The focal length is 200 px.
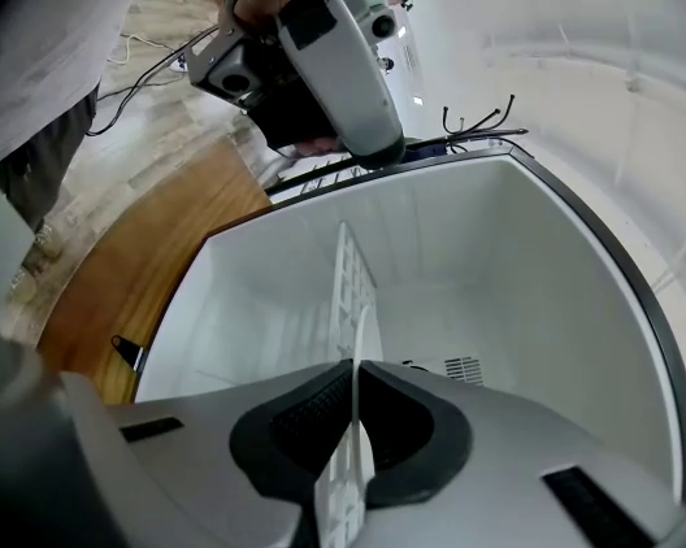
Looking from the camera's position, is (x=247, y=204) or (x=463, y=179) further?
(x=247, y=204)

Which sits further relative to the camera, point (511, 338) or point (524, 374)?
point (511, 338)

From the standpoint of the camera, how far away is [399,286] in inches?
13.39

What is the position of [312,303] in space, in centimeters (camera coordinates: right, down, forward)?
(-5.9, 5.7, 37.8)

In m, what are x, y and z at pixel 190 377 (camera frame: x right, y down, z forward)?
(-0.203, 0.140, 0.212)

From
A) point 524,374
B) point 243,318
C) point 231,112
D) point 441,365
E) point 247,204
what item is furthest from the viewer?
point 231,112

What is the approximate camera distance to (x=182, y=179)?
0.315m

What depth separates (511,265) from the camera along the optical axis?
201 millimetres

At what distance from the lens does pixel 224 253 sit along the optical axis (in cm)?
30.2

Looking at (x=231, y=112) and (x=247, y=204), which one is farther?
(x=231, y=112)

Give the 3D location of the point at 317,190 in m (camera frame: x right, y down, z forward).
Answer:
(-0.033, -0.107, 0.237)

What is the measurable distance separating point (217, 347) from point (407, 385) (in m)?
0.296

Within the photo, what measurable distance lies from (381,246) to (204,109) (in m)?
2.031

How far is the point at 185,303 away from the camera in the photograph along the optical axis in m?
0.238

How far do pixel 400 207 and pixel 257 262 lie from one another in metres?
0.235

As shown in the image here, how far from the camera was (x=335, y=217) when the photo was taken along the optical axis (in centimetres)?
23.5

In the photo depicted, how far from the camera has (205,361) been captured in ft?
0.794

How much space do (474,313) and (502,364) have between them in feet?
0.295

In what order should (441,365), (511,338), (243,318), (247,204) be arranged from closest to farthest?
(511,338)
(441,365)
(243,318)
(247,204)

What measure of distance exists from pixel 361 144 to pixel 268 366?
37.6cm

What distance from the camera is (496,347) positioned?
0.783 feet

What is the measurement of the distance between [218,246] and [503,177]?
1.345 ft

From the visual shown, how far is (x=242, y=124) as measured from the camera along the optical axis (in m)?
1.590
